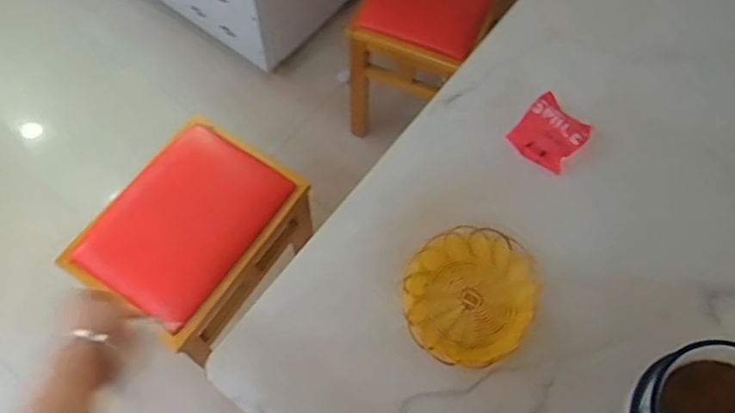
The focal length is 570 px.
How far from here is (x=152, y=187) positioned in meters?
1.131

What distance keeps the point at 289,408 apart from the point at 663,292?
48.1 cm

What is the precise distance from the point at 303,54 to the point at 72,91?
2.924ft

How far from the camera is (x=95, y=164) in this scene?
6.960 feet

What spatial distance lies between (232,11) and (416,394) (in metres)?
1.251

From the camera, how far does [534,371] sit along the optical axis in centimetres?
68.2

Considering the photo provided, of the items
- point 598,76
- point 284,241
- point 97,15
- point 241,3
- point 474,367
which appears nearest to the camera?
point 474,367

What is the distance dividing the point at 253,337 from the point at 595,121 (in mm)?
689

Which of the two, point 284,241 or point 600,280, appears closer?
point 600,280

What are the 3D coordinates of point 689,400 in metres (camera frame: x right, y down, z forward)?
(0.331, 0.199, 0.586)

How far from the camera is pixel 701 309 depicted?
0.714 meters

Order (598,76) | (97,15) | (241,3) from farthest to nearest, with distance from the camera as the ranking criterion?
(97,15)
(241,3)
(598,76)

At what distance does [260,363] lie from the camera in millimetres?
694

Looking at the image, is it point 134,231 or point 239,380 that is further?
point 134,231

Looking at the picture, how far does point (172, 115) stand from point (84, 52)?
37.1 centimetres

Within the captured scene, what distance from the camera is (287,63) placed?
186.2cm

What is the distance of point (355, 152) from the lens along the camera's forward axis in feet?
5.849

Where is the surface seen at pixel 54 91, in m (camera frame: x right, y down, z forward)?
(-1.131, -0.415, 2.064)

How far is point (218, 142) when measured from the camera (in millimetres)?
1178

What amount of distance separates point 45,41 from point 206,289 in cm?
140.7

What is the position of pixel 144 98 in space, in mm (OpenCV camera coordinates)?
(-817, -395, 2087)

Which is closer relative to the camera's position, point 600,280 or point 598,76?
point 600,280

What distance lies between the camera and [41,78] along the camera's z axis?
204.4 centimetres
